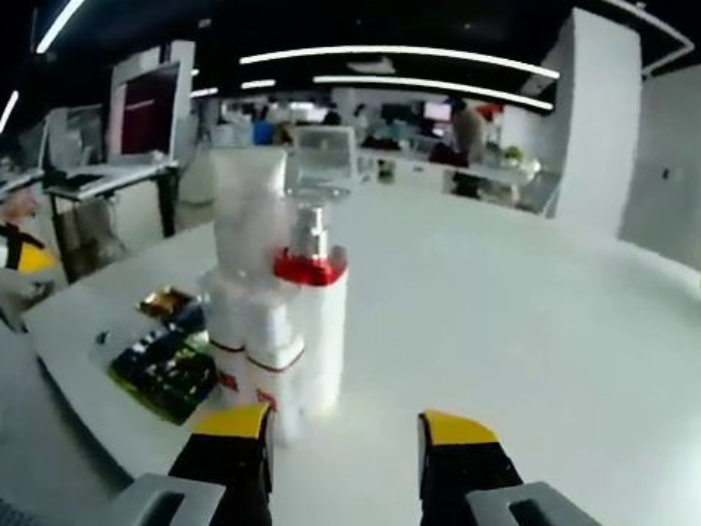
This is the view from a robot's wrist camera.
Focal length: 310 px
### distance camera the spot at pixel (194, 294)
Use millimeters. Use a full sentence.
The camera is separated from the spot at pixel (194, 294) by 368 mm.

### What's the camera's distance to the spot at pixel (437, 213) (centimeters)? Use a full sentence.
In camera coordinates, the spot at pixel (437, 213) has a depth of 83.6 cm.

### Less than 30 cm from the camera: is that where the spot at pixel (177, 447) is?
Yes

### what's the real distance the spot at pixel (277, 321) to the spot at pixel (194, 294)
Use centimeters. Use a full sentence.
The direct distance between the spot at pixel (277, 321) and the spot at pixel (194, 294) works out to 27.1 cm.

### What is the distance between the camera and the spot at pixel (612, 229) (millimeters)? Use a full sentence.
From the viewpoint of this photo, the spot at pixel (612, 229) is 2152 mm away.

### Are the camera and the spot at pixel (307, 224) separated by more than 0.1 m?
Yes

